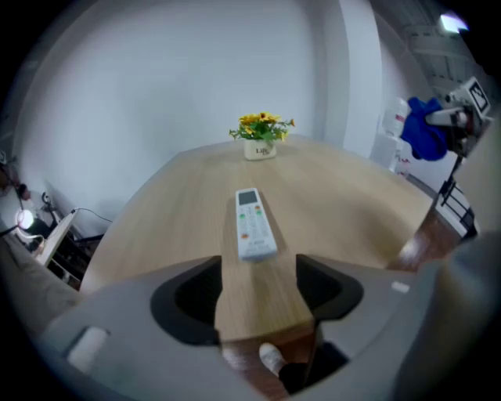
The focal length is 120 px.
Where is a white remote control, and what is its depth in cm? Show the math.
Position in the image: (252, 222)
Edges: (236, 225), (269, 223)
Span in the image = √((269 − 236)² + (225 − 223)²) = 33 px
Physical span ≈ 5.0 cm
Depth = focal length × physical span / span in the image = 120 × 5.0 / 33 = 18.2 cm
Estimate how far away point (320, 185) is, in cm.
26.9
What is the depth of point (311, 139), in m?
0.69
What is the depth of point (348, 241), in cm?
14.8
